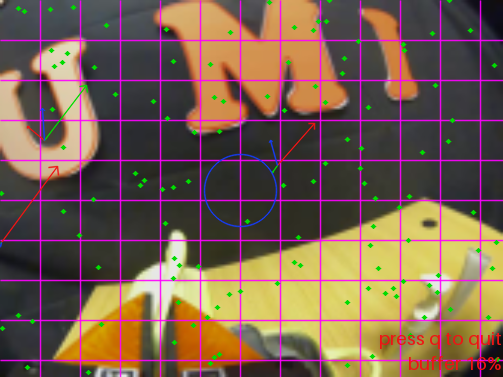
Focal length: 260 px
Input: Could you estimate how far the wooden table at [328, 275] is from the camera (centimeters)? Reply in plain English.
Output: Estimated at 61.8cm.
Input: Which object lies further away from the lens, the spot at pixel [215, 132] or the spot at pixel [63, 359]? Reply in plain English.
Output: The spot at pixel [215, 132] is more distant.
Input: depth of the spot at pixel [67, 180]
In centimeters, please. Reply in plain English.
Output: It's 48.9cm away.
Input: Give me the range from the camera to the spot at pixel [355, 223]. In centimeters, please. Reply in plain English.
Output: 80.4cm.
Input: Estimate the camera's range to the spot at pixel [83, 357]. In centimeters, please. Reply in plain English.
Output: 5.9cm from the camera.
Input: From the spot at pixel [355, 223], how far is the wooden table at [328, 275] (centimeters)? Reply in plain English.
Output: 26.1cm
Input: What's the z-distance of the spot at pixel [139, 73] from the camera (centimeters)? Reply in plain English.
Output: Depth: 45.6cm.
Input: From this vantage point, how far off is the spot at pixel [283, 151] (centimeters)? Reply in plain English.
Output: It's roughly 62.1cm from the lens.
